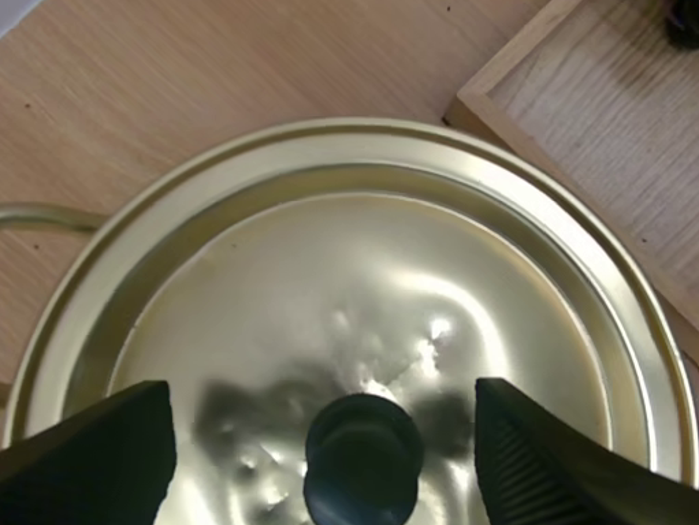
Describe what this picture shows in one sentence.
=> A shiny gold-coloured round lid with a dark knob sits on a wood-grain surface beside a wooden tray-like object, with two dark gripper fingers at the lower edges.
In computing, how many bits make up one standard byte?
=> Eight bits
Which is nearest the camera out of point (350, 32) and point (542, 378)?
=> point (542, 378)
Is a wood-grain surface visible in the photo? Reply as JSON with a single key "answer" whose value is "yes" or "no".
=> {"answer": "yes"}
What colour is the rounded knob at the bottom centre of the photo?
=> Black or very dark green
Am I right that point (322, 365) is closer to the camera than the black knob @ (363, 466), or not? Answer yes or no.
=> no
